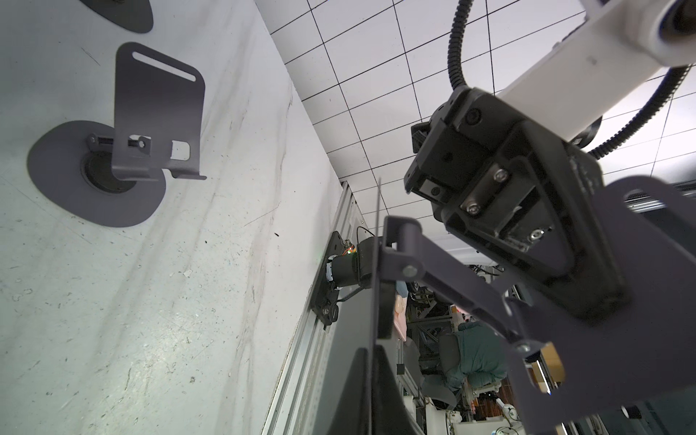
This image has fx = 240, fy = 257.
the edge-on phone stand near x=95, y=166 forward separation from the fingertips along the approach axis:
13.4 cm.
horizontal and vertical fingertip correction for the edge-on phone stand near x=95, y=166:
21.6 cm to the left and 3.3 cm up.
